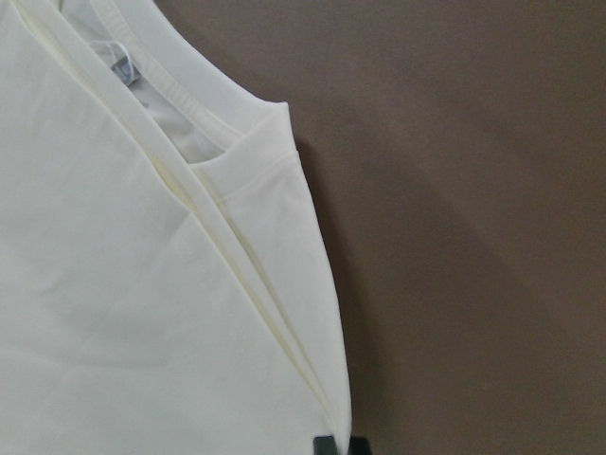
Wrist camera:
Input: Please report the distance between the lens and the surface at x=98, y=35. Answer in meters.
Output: 0.227
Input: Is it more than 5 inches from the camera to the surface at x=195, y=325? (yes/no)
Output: yes
